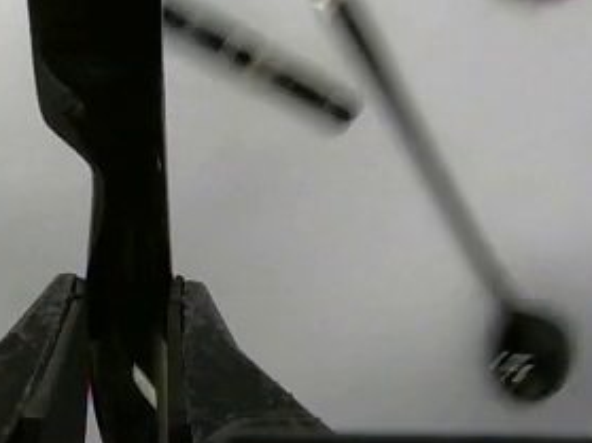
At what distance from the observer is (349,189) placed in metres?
0.34

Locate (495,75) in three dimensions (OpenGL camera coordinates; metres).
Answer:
(0.079, 0.059, -0.349)

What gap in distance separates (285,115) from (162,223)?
0.20 meters

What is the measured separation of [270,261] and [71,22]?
0.754 feet

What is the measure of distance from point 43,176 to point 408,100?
0.15 m

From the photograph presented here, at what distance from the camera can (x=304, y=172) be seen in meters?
0.33

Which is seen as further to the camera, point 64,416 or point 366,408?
point 366,408

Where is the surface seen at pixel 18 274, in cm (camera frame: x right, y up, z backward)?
(-10.5, -2.0, -30.6)

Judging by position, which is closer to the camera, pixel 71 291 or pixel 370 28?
pixel 71 291

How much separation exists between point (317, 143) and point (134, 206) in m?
0.21

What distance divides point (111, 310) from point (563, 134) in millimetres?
267

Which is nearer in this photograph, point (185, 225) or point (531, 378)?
point (185, 225)

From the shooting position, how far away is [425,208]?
0.35 meters

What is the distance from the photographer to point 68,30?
113 millimetres

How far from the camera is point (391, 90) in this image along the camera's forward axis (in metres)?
0.34

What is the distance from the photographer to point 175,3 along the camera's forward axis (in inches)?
11.89

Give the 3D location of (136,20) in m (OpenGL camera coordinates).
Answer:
(-0.022, 0.028, -0.113)

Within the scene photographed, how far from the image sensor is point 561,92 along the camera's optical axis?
14.16 inches

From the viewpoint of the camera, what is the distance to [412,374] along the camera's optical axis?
0.37 meters

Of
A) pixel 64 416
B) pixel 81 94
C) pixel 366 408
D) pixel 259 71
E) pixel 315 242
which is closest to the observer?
pixel 64 416

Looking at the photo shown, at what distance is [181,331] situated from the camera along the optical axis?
112mm

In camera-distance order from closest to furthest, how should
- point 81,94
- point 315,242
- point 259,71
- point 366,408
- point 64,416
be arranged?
point 64,416, point 81,94, point 259,71, point 315,242, point 366,408

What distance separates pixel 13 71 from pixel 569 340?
260mm
